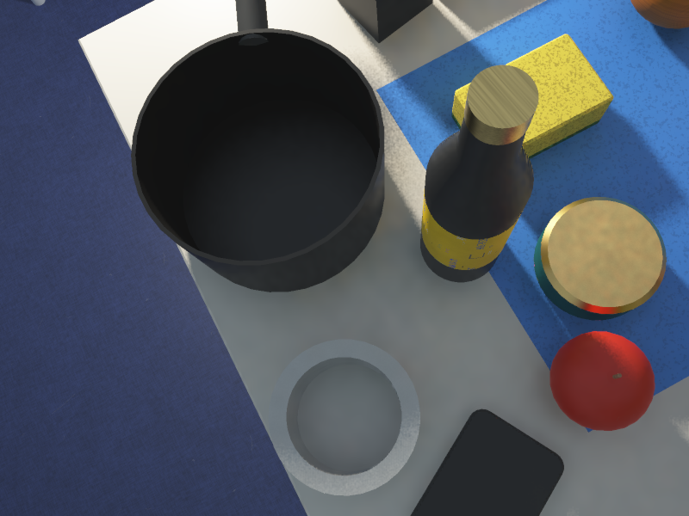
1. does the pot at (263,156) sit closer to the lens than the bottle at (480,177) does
Nope
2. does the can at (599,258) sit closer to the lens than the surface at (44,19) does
Yep
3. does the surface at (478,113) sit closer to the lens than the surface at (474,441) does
Yep
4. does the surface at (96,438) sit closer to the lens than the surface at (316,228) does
Nope
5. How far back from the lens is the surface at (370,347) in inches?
17.5 inches
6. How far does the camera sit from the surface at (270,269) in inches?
17.0 inches
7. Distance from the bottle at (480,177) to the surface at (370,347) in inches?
6.3 inches
